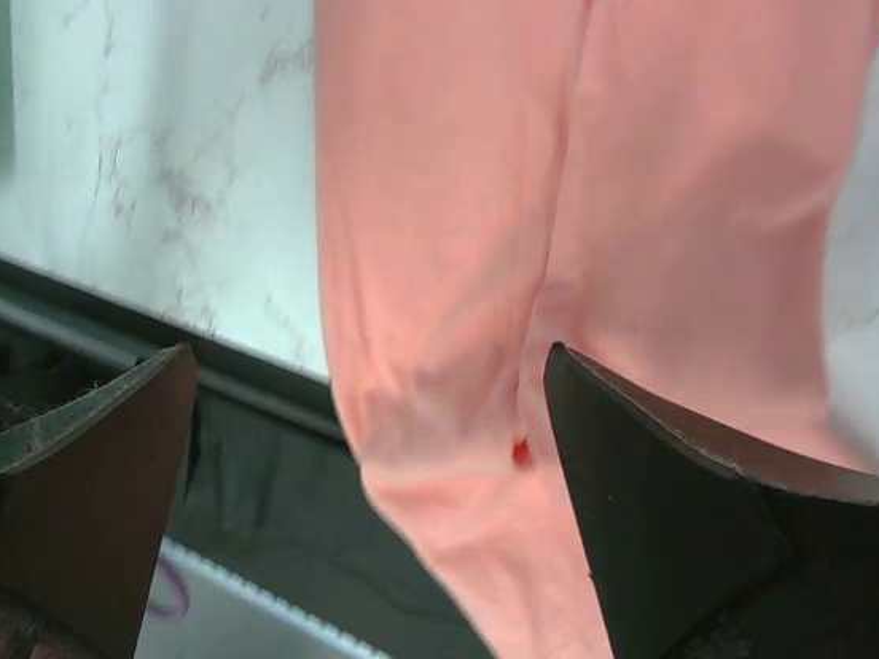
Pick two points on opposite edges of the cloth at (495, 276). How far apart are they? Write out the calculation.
Physical size: about 20.6 cm
Endpoints: (320, 276), (820, 276)
Apparent size = 820 - 320 = 500 px
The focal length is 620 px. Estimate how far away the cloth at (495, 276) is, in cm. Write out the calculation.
Distance from the camera = focal length * physical size / apparent size = 620 * 20.6 / 500 = 25.5 cm
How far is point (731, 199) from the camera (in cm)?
22.9
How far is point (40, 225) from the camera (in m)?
0.378
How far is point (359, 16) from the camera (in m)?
0.268
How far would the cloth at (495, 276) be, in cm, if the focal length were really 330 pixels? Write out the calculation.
Distance from the camera = focal length * physical size / apparent size = 330 * 20.6 / 500 = 13.6 cm
